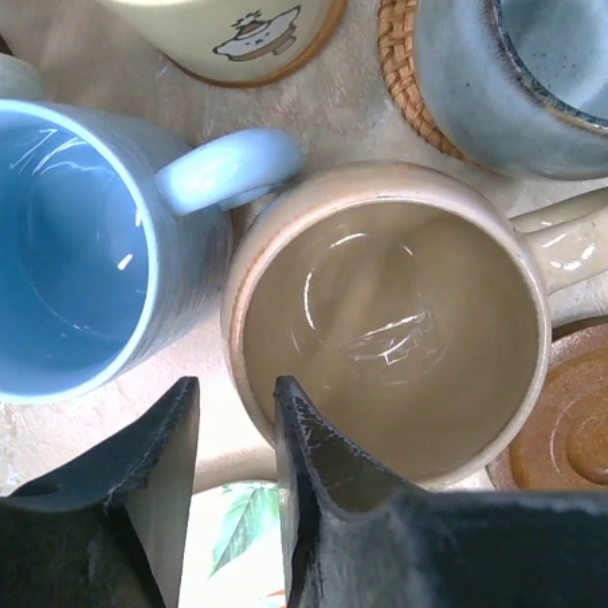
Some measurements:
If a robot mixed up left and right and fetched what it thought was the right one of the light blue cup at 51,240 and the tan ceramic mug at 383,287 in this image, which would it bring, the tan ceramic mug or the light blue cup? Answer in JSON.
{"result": "the light blue cup"}
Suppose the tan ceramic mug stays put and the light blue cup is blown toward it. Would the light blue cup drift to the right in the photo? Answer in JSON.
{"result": "yes"}
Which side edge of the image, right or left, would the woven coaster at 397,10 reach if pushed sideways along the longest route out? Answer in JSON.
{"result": "left"}
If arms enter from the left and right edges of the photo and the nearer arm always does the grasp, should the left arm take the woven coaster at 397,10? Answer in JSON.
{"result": "no"}
